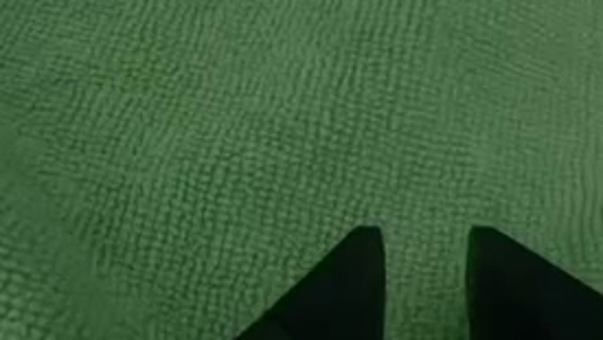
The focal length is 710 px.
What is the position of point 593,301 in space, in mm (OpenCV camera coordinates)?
(32, 15, 76)

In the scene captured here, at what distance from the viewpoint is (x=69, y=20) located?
5.75 inches

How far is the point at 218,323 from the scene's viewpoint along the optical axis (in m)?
0.122

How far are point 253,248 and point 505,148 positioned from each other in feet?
0.167

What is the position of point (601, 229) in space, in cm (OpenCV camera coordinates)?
(5.5, 1.1, 12.5)

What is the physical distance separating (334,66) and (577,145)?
0.050 m

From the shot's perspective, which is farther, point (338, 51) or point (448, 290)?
point (338, 51)

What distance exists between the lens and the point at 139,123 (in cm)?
13.7

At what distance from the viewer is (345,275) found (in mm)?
86

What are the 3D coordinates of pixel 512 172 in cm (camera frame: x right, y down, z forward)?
(4.0, 0.0, 13.1)

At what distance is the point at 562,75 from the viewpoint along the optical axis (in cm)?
13.9

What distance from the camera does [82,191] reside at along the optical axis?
0.132 meters

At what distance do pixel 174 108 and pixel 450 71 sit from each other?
2.14 inches

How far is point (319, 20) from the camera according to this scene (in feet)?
0.475

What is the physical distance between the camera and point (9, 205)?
0.125m

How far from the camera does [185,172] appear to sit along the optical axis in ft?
0.435

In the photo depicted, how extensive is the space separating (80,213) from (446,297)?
0.066 m

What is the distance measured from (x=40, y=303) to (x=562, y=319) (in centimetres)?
8.1

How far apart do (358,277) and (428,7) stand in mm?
78
